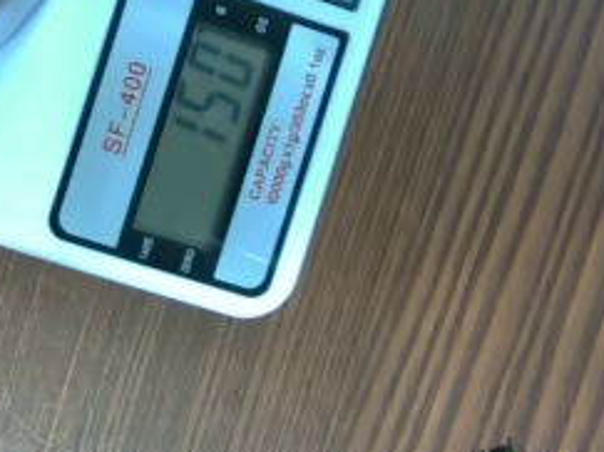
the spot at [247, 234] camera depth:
19.5 cm.
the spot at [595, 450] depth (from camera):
23.2 cm.
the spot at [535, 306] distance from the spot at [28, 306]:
13.2 cm.
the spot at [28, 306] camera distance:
20.1 cm.
